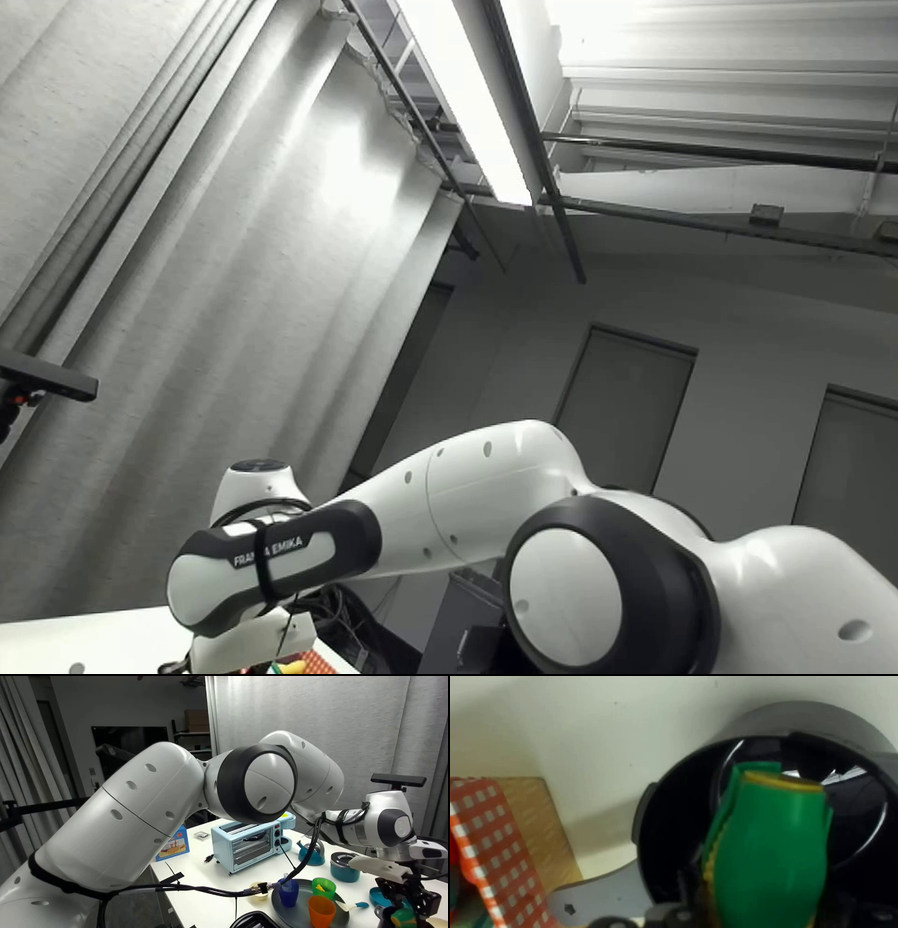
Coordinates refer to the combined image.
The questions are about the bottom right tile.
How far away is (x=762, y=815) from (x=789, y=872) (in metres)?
0.019

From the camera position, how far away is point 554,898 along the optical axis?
0.795ft

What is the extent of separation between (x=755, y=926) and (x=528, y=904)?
0.468 feet

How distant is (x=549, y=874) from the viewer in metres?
0.268

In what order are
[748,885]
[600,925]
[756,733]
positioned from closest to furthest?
1. [600,925]
2. [748,885]
3. [756,733]

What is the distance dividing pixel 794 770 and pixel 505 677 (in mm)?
183

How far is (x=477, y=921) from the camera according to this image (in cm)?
24.7

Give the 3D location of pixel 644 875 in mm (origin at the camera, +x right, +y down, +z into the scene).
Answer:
(-13, 33, 201)

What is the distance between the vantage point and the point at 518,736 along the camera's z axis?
0.294 m

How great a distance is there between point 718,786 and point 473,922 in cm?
16.4

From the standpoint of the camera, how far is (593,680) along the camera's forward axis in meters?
0.268

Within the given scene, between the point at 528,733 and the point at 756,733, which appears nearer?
the point at 756,733

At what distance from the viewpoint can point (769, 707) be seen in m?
0.232

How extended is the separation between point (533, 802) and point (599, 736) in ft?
0.186

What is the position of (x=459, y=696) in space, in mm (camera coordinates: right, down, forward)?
(-140, -68, 299)

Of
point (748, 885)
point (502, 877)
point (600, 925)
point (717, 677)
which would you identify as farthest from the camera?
point (717, 677)

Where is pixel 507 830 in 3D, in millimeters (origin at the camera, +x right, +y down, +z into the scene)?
(-88, 15, 236)

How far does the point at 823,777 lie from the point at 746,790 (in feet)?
0.374

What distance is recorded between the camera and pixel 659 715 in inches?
10.34

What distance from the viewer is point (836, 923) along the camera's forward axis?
0.145 meters

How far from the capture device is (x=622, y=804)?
28.7 centimetres

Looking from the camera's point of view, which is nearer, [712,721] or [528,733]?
[712,721]

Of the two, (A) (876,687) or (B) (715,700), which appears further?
(B) (715,700)
